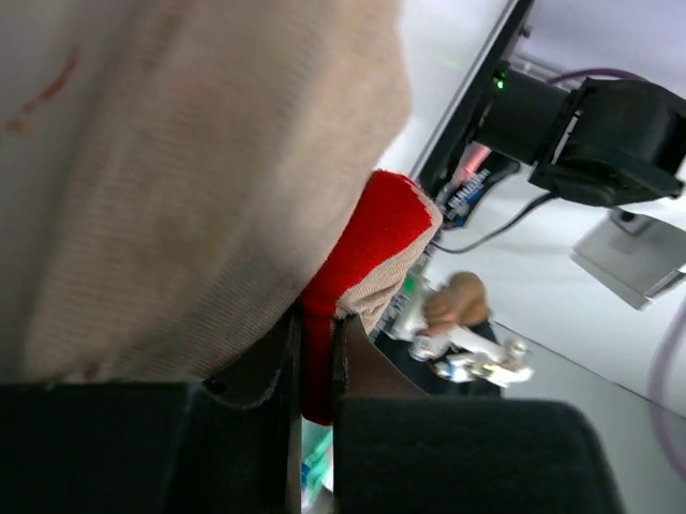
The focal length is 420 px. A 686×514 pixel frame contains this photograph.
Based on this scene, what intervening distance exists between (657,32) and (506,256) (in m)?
0.95

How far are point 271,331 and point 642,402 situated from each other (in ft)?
6.66

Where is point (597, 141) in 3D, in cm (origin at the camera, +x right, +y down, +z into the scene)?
(18.3, -8.4, 29.7)

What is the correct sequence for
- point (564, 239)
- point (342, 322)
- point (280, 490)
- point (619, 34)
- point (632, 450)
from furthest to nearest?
point (632, 450), point (564, 239), point (619, 34), point (342, 322), point (280, 490)

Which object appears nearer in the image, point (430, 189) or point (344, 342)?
point (344, 342)

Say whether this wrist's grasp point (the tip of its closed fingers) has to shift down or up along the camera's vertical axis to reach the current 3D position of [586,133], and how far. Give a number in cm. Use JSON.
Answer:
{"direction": "up", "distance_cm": 11.0}

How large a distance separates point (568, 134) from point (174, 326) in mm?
328

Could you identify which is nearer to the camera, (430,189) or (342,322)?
(342,322)

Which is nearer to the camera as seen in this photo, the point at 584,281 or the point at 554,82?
the point at 554,82

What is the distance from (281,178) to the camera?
91 mm

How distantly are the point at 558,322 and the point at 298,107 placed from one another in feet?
5.61

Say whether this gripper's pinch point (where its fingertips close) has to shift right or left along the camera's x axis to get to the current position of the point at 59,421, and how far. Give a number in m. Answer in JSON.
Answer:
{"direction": "left", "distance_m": 0.016}

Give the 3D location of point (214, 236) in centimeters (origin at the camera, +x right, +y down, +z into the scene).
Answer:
(-2.6, -0.5, 8.5)

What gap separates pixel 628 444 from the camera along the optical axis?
1.58 metres

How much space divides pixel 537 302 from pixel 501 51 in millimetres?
1380

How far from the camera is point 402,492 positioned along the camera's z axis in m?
0.03

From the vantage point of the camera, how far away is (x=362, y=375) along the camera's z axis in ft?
0.27

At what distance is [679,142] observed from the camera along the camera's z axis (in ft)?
0.98

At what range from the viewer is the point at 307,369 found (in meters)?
0.09

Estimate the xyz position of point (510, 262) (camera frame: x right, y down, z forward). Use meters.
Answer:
(0.582, 0.011, 1.438)

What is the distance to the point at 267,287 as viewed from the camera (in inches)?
4.09

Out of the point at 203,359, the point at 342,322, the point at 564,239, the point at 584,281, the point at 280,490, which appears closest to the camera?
the point at 280,490

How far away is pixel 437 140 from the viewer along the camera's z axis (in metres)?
0.32

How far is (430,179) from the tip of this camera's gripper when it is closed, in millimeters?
202

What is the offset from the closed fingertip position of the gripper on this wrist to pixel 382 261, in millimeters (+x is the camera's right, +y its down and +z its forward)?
(18, -17, -20)

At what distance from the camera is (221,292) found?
0.09 metres

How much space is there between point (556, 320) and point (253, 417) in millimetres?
1732
